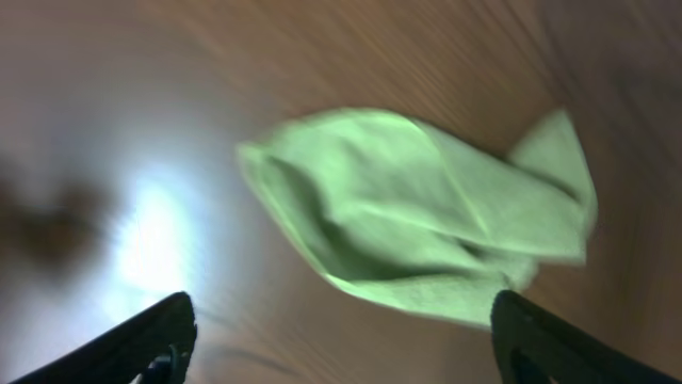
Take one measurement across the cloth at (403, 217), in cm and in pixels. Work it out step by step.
Actual span ≈ 31.3 cm
Edges: (272, 215), (592, 220)
Span in pixels = √((592 − 272)² + (220 − 215)²) = 320 px
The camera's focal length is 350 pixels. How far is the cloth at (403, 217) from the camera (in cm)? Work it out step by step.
Depth = focal length × actual span ÷ span in pixels = 350 × 31.3 ÷ 320 = 34.2 cm
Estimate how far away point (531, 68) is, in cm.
31.4
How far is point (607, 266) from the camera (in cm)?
34.6
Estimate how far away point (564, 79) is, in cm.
31.7
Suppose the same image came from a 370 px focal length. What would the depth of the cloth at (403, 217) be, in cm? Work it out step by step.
Depth = focal length × actual span ÷ span in pixels = 370 × 31.3 ÷ 320 = 36.2 cm
